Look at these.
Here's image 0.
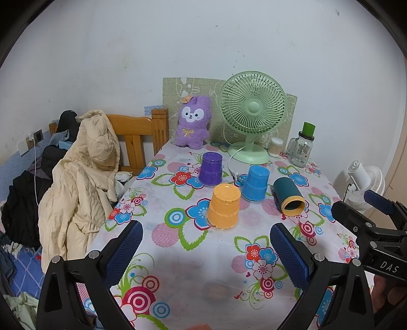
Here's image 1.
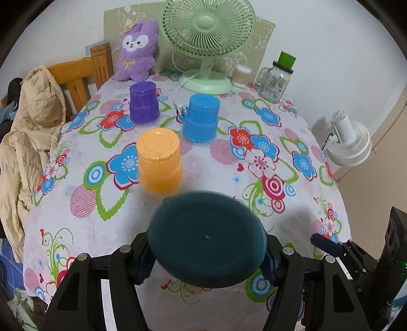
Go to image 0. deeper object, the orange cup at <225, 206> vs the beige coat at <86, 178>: beige coat
